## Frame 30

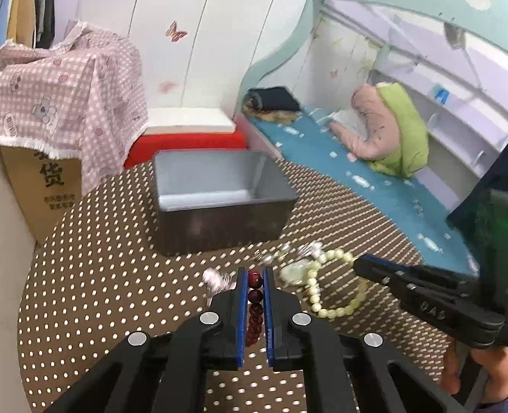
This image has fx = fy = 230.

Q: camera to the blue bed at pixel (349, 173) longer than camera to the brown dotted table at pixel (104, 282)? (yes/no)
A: yes
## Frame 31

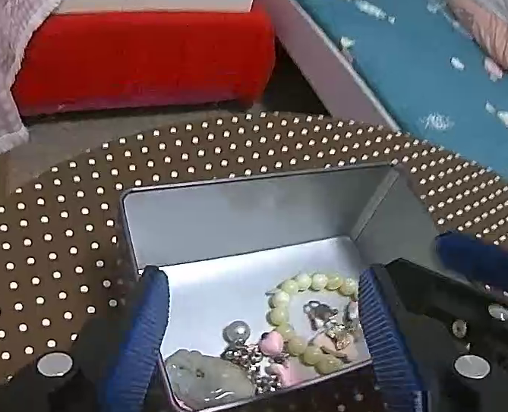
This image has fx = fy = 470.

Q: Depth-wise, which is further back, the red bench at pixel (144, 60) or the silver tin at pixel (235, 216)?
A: the red bench
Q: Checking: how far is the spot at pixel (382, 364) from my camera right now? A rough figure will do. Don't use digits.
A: ten centimetres
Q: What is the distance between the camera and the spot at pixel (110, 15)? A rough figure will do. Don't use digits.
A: one hundred four centimetres
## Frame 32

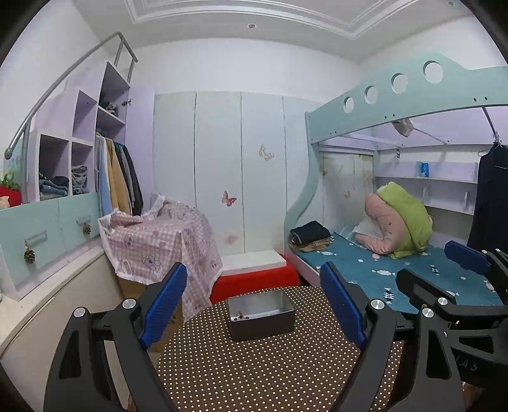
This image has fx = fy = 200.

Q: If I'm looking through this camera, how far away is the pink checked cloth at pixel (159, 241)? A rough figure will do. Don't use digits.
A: eighty-five centimetres
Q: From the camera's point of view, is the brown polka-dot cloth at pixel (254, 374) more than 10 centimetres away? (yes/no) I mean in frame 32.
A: yes
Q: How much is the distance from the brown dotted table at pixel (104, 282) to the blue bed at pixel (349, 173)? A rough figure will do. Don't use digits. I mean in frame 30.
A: one hundred twenty-two centimetres
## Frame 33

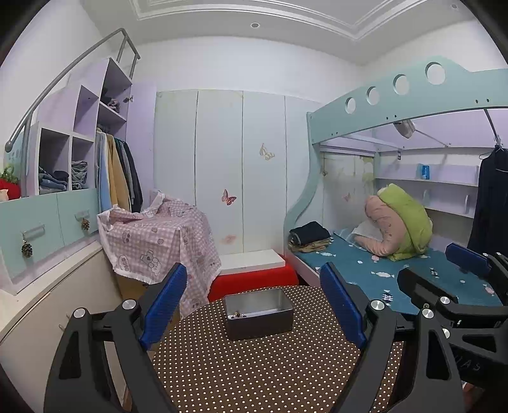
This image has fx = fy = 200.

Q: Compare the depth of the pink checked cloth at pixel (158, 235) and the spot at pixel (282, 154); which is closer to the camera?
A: the pink checked cloth at pixel (158, 235)
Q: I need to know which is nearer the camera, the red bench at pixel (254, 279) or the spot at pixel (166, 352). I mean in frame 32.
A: the spot at pixel (166, 352)
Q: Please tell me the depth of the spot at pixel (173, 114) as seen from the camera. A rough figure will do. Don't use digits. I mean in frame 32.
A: one hundred forty-four centimetres
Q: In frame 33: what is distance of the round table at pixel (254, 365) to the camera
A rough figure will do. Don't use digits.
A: twenty-nine centimetres
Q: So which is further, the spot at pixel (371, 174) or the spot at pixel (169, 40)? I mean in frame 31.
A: the spot at pixel (169, 40)
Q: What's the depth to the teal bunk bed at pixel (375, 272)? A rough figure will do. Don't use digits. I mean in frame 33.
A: one hundred eleven centimetres
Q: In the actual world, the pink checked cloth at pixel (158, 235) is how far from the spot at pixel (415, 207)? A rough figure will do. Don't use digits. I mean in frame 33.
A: one hundred eighty-four centimetres
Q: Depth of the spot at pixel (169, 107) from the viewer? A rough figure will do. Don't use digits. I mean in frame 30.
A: one hundred thirty-five centimetres
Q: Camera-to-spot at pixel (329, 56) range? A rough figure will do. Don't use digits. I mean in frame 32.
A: one hundred sixty-nine centimetres
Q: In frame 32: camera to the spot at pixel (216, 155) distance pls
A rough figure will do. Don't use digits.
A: one hundred fifty-nine centimetres
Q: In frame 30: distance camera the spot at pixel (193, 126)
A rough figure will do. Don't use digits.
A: one hundred twenty centimetres
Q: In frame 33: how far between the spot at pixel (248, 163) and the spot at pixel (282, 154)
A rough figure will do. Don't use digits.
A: thirty-one centimetres
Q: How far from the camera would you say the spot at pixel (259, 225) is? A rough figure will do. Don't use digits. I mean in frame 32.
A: one hundred seventy-eight centimetres
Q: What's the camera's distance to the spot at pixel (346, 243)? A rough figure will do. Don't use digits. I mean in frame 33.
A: one hundred seventy-two centimetres
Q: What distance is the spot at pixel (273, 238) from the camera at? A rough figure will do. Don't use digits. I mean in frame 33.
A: one hundred eighty-three centimetres
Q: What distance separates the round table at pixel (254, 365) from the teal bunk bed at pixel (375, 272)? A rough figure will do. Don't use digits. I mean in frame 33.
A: one hundred sixteen centimetres
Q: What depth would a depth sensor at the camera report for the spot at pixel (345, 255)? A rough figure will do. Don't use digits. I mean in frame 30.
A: twenty-two centimetres
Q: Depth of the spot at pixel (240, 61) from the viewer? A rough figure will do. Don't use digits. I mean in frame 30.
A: one hundred thirty-two centimetres
